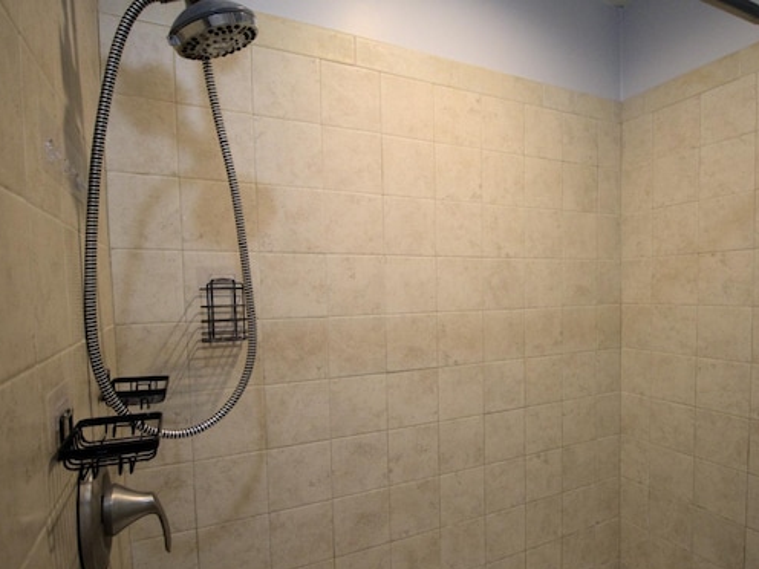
The surface at [138, 84] and the surface at [208, 19]: which of them is farther from the lens?
A. the surface at [208, 19]
B. the surface at [138, 84]
B.
What's the camera depth reading for the shower control lever at [109, 519]?
A. 0.708 meters
B. 1.528 meters
A.
Given the metal soap dish holder at [107, 441] and the surface at [733, 0], return the one farther from the camera.
A. the surface at [733, 0]
B. the metal soap dish holder at [107, 441]
A.
How far is the surface at [126, 340] from where the picture was taken?
A. 0.970 meters
B. 3.733 meters
C. 1.903 meters
A.
